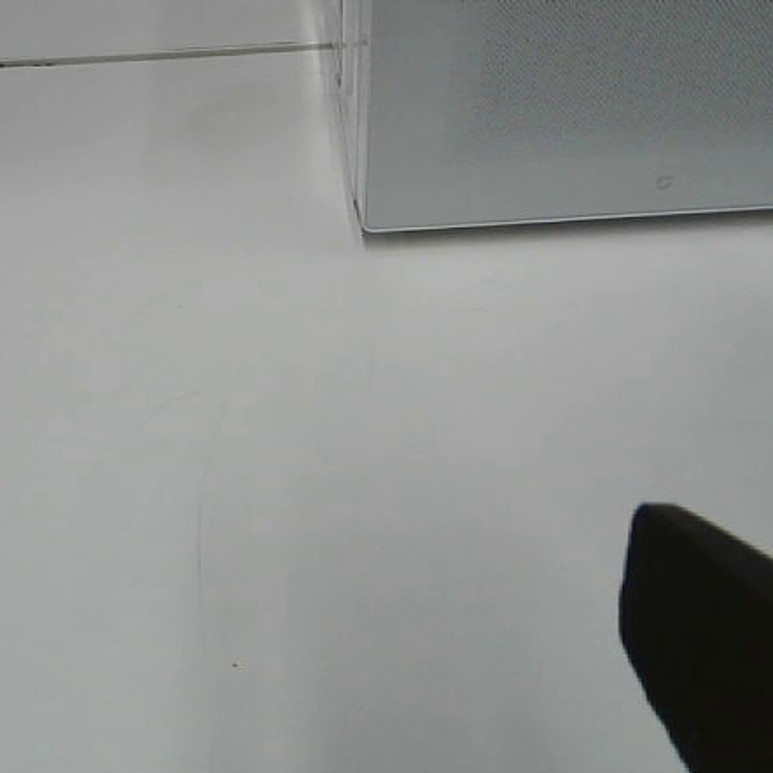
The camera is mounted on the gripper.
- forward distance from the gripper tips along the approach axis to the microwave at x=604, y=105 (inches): 15.1
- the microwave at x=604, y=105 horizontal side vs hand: right
